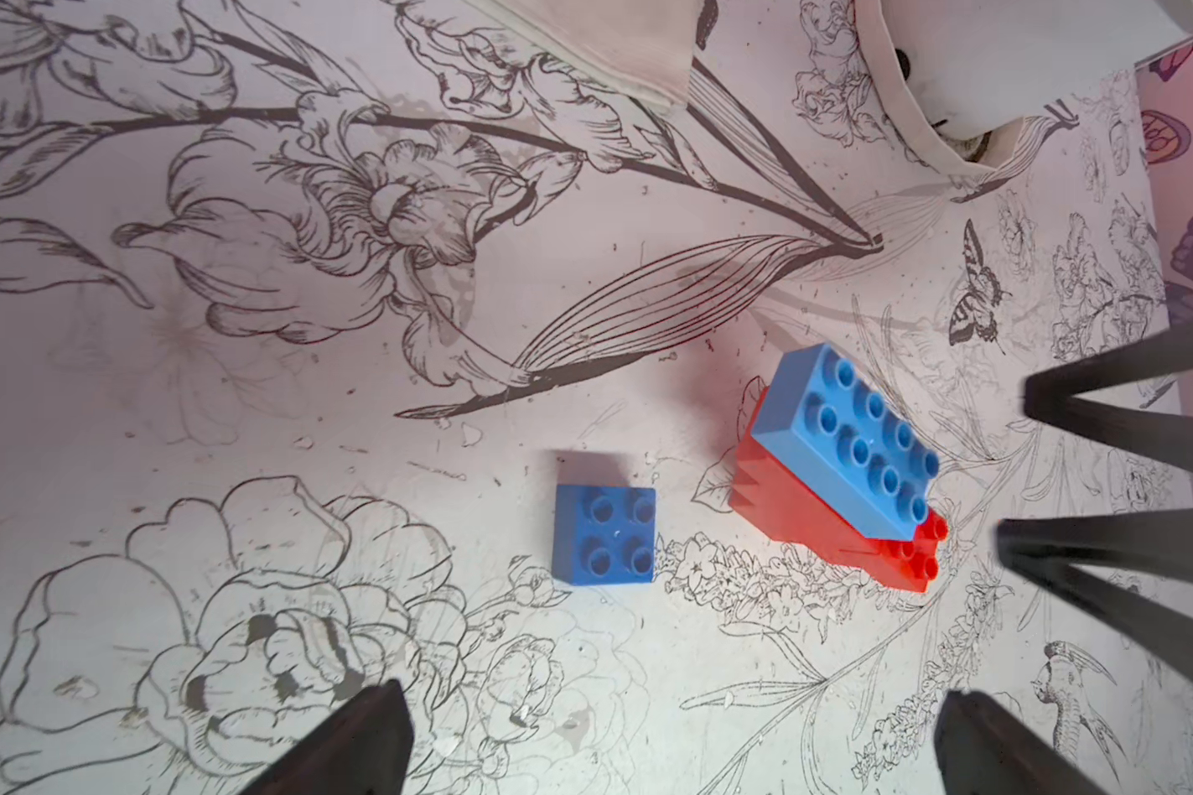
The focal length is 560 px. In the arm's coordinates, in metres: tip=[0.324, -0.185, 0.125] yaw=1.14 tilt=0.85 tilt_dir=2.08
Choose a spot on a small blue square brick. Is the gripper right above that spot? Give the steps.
Small blue square brick: pixel (605, 518)
Going straight down, the gripper lands at: (489, 619)
Offset right in the image ≈ 0.031 m
Offset up in the image ≈ 0.032 m
Image right, in the arm's axes = (cos(yaw), sin(yaw)) = (cos(1.14), sin(1.14)) = (0.418, 0.909)
Image up, in the arm's axes = (-sin(yaw), cos(yaw)) = (-0.909, 0.418)
Move = offset right × image right + offset up × image up = 0.031 × (0.418, 0.909) + 0.032 × (-0.909, 0.418) = (-0.016, 0.042) m
New position = tip + move = (0.324, -0.185) + (-0.016, 0.042) = (0.308, -0.143) m
Distance to move = √((-0.016)² + 0.042²) = 0.045 m
Lined up (within 0.02 m)? 0.045 ≥ 0.02, so no
